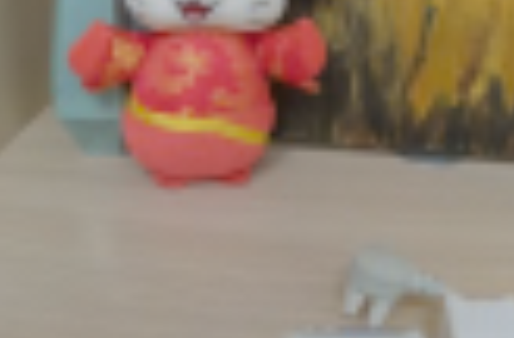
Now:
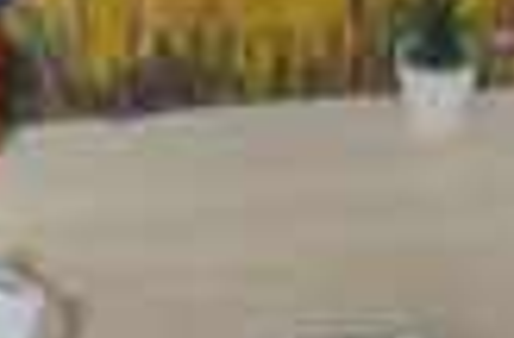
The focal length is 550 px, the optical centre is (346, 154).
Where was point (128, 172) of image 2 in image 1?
[464, 207]
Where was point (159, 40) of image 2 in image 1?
[492, 87]
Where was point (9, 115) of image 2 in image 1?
[283, 130]
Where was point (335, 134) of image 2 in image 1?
out of view
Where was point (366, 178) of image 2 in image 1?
out of view
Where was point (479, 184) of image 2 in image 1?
out of view
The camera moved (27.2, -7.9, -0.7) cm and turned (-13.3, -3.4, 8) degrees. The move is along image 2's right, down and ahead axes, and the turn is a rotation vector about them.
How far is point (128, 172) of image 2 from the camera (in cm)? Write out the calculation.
Same point in image 1: (464, 207)
Lens distortion: too large to triangulate
Depth ~ 39.3 cm
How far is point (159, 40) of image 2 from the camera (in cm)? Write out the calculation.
Same point in image 1: (492, 87)
Lens distortion: too large to triangulate
Depth ~ 40.6 cm
